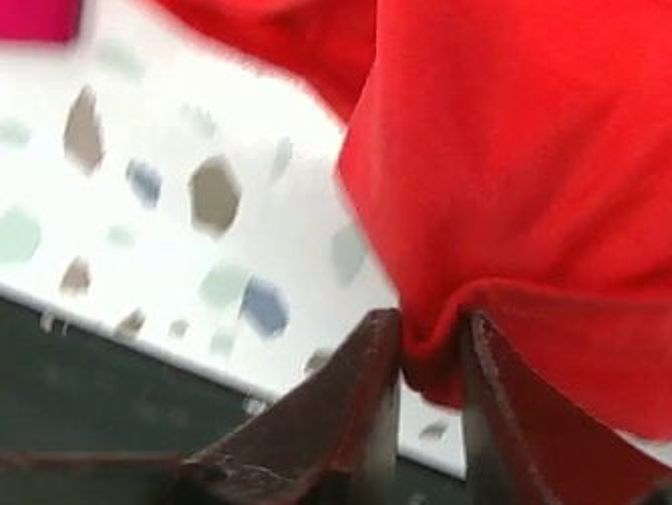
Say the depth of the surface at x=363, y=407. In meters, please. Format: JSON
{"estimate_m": 0.097}
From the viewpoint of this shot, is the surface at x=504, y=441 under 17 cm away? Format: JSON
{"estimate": true}
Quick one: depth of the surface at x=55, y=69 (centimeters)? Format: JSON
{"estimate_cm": 21.9}
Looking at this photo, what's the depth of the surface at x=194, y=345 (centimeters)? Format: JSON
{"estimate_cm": 22.7}
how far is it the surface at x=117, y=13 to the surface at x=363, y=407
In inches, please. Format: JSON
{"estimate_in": 5.9}
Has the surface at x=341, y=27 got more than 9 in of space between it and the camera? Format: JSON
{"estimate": false}
